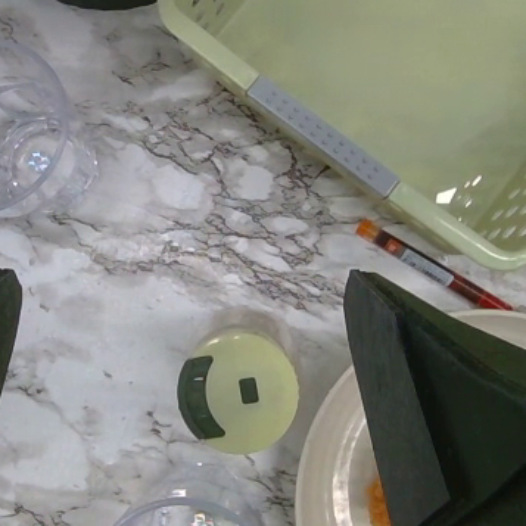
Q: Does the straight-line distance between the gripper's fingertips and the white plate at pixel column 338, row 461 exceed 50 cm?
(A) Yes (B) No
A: B
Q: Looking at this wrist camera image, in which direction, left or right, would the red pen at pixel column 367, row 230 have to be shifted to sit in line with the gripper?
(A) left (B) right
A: A
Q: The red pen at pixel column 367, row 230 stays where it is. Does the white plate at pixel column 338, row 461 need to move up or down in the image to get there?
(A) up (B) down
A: A
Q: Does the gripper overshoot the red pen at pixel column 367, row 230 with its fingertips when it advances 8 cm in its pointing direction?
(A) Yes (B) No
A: B
